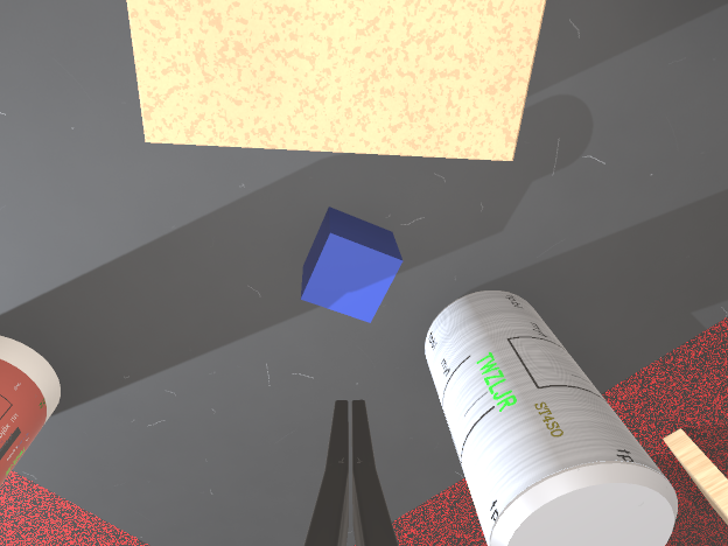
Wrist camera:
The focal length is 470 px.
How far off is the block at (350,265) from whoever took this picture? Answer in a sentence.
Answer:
The distance between the camera and the block at (350,265) comes out to 8.0 inches.
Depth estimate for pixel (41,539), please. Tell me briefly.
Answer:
The scene depth at pixel (41,539) is 50.1 inches.
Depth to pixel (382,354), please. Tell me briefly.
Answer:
The picture puts pixel (382,354) at a depth of 10.6 inches.
